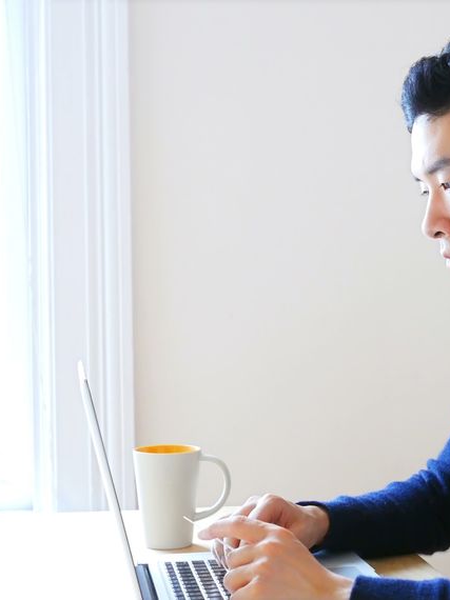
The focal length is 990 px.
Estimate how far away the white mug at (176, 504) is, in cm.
122.7
